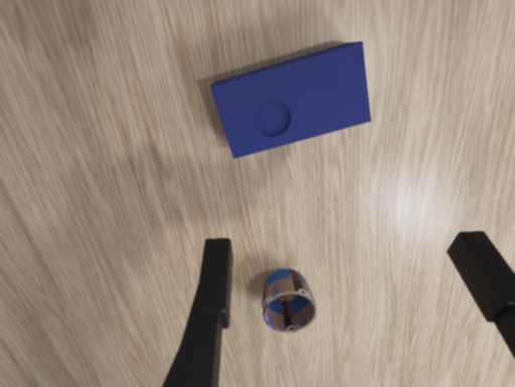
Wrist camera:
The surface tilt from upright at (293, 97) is 90 degrees.
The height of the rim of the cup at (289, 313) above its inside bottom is 0.036 m.
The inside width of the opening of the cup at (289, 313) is 0.047 m.
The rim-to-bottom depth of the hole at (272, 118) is 0.003 m.
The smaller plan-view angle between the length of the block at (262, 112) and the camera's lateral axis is 15 degrees.
